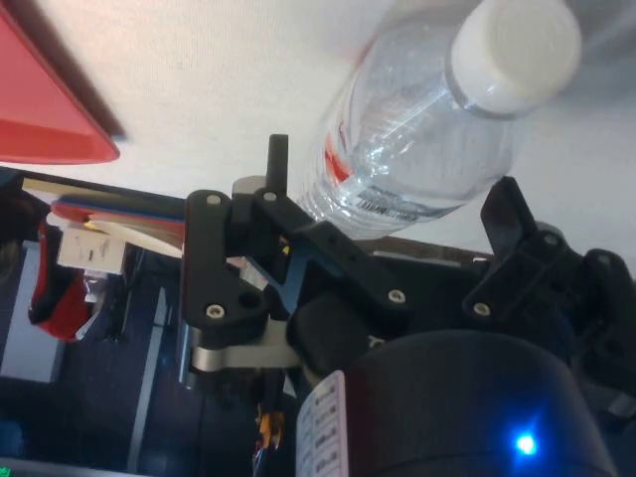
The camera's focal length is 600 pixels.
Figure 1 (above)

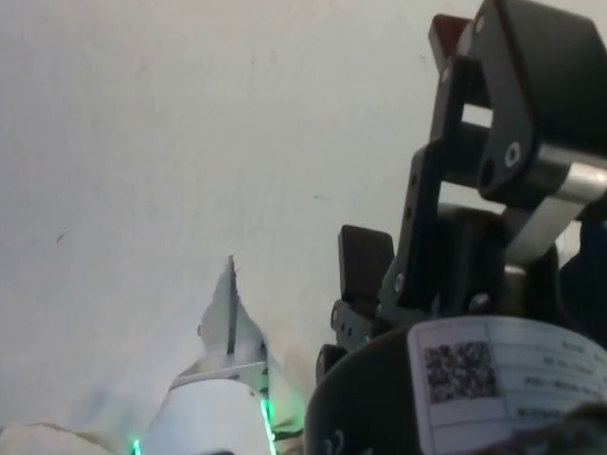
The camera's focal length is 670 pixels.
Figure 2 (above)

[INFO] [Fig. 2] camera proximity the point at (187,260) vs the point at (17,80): point at (17,80)
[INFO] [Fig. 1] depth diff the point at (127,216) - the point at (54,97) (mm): 882
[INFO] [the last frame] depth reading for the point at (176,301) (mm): 679
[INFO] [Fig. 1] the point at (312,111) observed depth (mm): 333
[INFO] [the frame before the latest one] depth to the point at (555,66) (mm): 158
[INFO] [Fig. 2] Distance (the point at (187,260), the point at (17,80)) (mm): 231
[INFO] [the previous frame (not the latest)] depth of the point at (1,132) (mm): 459
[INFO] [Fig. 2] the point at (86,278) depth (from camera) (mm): 625
